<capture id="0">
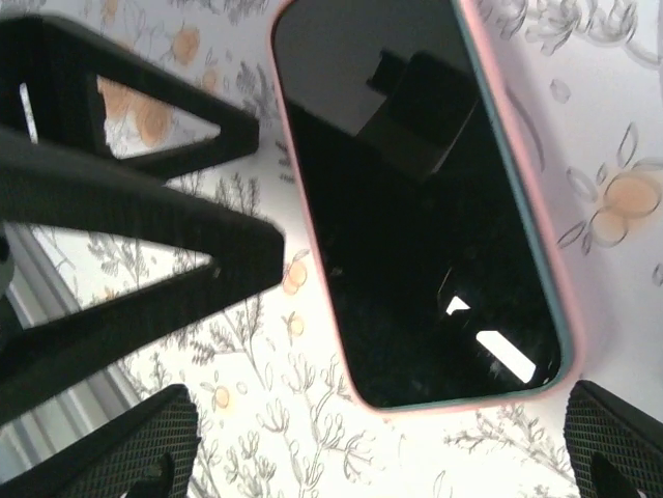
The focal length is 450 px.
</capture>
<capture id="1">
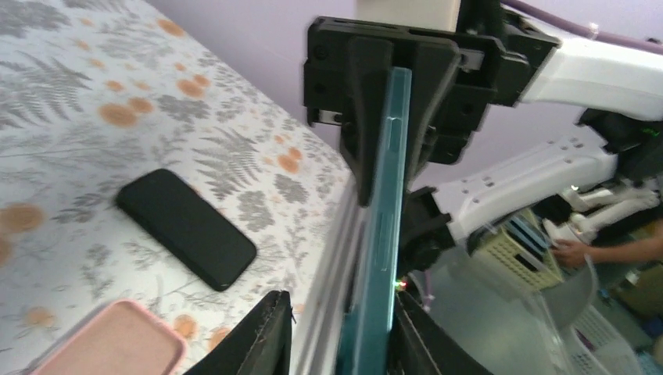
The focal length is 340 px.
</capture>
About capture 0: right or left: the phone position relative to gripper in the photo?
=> right
